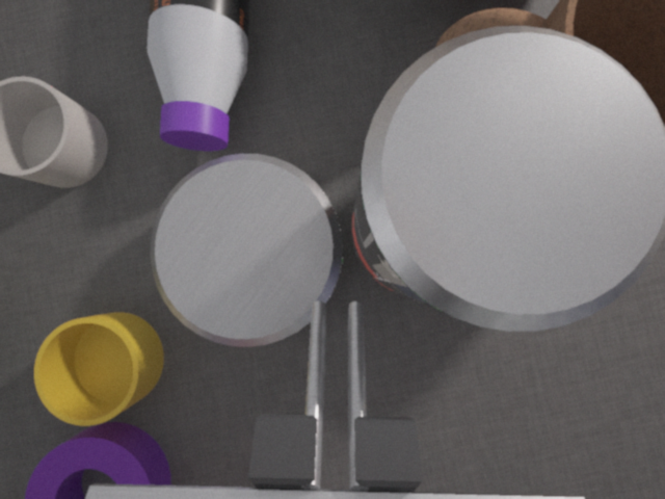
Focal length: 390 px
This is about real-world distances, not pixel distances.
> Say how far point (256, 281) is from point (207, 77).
91 millimeters
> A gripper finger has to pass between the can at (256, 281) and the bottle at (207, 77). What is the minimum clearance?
9 millimeters
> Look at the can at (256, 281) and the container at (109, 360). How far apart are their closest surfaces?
25 millimeters
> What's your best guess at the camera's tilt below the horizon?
87 deg
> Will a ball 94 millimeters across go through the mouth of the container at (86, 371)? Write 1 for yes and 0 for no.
0
